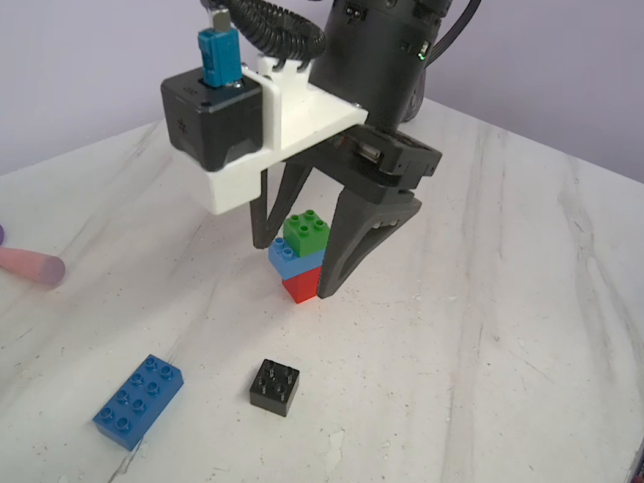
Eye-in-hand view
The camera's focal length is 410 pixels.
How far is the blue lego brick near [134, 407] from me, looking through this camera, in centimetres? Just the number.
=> 31.3
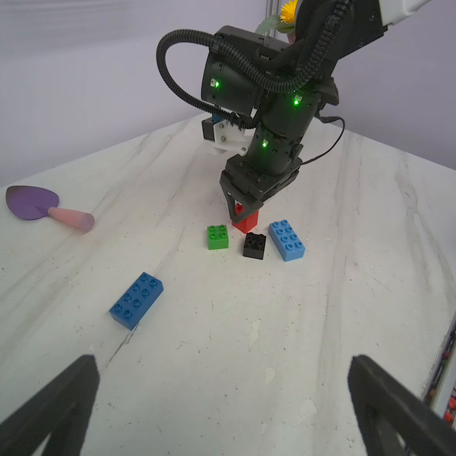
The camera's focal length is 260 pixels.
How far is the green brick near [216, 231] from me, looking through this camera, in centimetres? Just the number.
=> 41.8
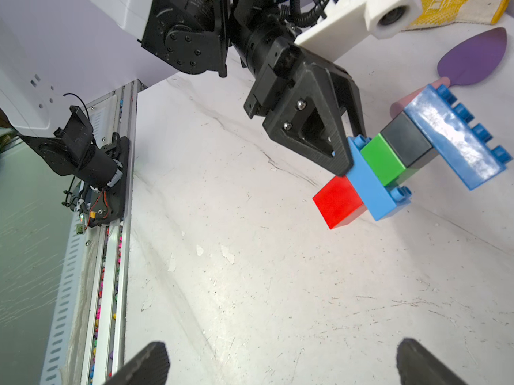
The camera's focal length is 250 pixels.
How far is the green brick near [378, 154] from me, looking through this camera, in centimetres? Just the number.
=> 18.3
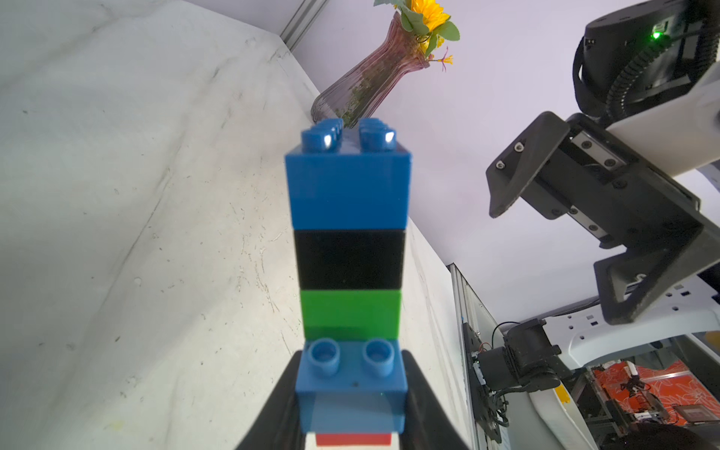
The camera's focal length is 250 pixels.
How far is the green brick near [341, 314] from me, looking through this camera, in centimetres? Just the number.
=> 8.0
